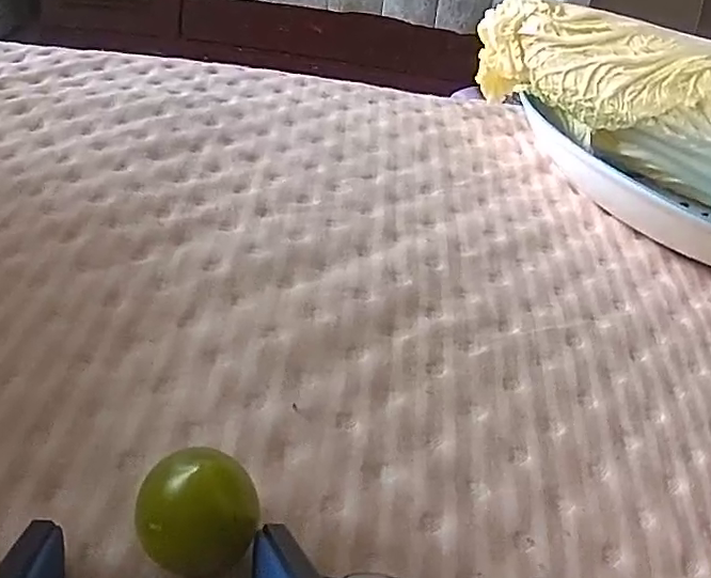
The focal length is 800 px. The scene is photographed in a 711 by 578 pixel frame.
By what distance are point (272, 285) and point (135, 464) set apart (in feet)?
0.294

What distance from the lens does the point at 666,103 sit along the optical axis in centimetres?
34.3

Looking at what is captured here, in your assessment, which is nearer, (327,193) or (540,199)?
(327,193)

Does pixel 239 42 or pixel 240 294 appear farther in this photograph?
pixel 239 42

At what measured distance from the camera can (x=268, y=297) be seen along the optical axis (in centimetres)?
25.2

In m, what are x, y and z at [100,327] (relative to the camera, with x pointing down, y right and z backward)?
(0.011, -0.074, -0.223)

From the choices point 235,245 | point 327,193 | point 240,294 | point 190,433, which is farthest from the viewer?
point 327,193

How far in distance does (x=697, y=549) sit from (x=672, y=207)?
15.1 centimetres

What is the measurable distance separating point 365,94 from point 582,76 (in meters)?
0.124

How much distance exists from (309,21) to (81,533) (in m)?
1.583

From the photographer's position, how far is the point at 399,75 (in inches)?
66.26

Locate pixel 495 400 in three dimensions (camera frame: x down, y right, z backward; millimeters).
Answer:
(32, 42, -233)

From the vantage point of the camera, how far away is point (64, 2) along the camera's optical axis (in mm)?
1618

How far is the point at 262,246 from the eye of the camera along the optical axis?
277mm

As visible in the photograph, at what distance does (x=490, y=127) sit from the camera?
0.409m

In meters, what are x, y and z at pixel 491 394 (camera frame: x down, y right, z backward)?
(0.030, 0.041, -0.235)

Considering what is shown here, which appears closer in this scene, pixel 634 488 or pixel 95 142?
pixel 634 488

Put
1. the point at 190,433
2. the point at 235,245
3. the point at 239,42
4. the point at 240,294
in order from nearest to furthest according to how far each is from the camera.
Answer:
the point at 190,433
the point at 240,294
the point at 235,245
the point at 239,42

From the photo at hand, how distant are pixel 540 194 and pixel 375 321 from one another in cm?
14.4

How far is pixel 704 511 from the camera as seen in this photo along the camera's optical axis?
21.0 cm

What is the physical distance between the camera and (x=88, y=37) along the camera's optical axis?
166.4cm

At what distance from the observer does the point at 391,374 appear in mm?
233

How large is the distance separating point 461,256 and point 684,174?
141mm
